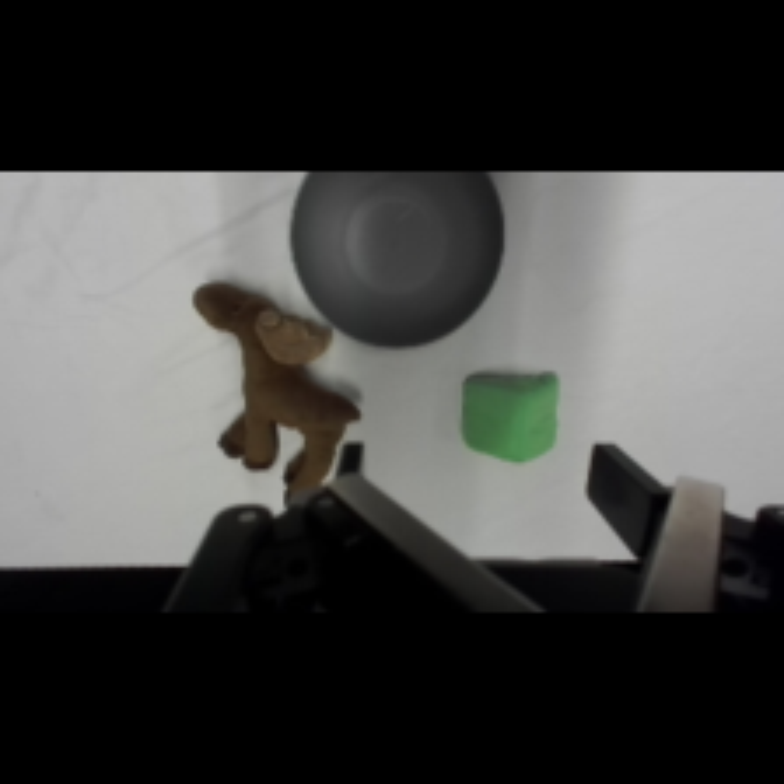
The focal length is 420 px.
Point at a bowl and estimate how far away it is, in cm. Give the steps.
Location: (397, 253)
Edges: (295, 259), (498, 259)
Size in the image = 498 − 295 = 203 px
Actual size ≈ 17.7 cm
Depth = focal length × actual size ÷ size in the image = 420 × 17.7 ÷ 203 = 36.6 cm
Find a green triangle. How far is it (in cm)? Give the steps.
Location: (509, 414)
Edges: (463, 416), (558, 416)
Size in the image = 558 − 463 = 95 px
Actual size ≈ 9.8 cm
Depth = focal length × actual size ÷ size in the image = 420 × 9.8 ÷ 95 = 43.3 cm
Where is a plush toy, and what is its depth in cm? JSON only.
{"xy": [271, 390], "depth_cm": 39.2}
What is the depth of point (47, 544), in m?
0.501
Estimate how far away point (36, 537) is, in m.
0.498
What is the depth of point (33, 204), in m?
0.387
